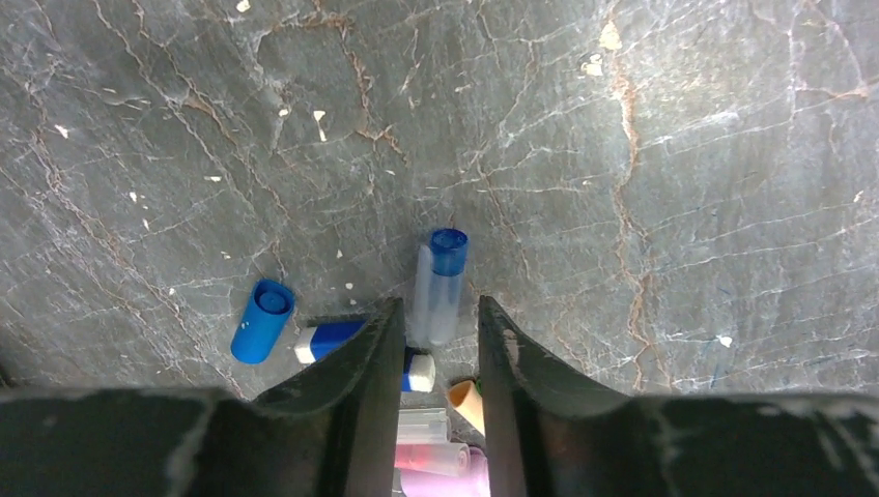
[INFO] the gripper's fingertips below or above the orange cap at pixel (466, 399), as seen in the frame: above
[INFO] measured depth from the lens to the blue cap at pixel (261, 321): 15.5 cm
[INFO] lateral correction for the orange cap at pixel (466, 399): right by 1.0 cm
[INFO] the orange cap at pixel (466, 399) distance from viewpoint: 17.2 cm
